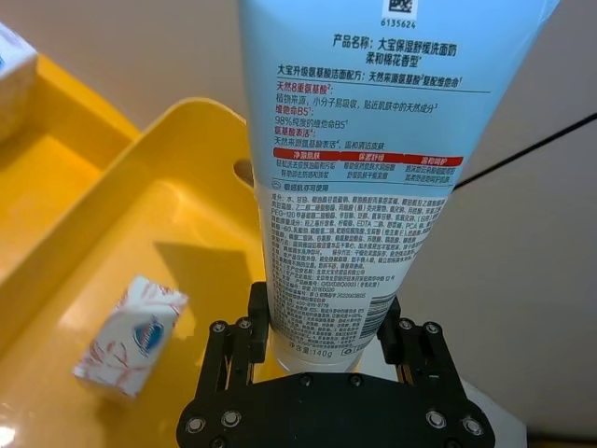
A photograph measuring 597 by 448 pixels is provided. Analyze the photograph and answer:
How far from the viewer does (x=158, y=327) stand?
208 mm

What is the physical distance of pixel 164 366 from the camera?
0.30m

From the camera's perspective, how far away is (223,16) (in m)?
0.23

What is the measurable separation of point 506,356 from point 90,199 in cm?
44.1

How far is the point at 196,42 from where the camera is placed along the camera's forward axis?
250 millimetres

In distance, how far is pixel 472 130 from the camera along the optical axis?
0.08m

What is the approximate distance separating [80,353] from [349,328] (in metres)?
0.23

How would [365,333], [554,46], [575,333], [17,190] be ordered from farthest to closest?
1. [575,333]
2. [17,190]
3. [554,46]
4. [365,333]

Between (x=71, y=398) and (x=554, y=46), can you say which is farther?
(x=71, y=398)

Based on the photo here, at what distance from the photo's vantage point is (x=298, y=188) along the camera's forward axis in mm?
89

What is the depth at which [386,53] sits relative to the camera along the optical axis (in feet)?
0.22

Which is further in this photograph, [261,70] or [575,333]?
[575,333]

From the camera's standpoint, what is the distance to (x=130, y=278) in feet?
1.01

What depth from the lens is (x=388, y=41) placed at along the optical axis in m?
0.07

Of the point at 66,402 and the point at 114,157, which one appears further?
the point at 114,157

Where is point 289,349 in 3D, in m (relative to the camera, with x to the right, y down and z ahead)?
(-0.004, 0.052, 0.152)

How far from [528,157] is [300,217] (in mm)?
198

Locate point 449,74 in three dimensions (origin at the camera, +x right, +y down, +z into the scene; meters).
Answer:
(0.029, -0.029, 0.070)

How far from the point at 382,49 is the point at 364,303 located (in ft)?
0.29

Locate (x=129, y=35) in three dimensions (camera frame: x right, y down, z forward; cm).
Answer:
(-12.4, -13.8, 26.4)

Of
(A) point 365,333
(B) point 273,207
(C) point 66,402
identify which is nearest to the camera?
(B) point 273,207

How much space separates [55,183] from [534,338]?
0.47 meters

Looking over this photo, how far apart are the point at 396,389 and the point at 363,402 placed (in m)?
0.01
